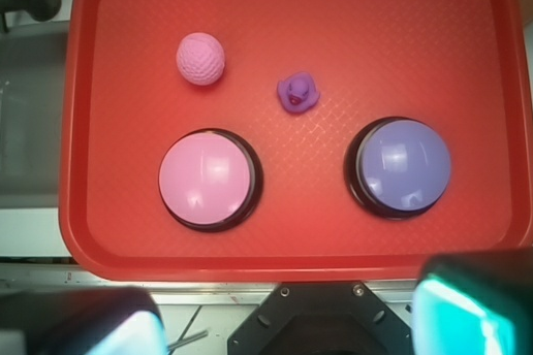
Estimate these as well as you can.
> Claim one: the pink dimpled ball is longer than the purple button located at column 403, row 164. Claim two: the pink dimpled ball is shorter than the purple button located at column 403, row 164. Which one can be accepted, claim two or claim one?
claim two
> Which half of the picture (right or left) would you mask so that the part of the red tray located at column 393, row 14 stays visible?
left
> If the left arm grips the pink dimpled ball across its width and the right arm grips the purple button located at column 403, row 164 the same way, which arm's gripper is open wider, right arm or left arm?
right arm
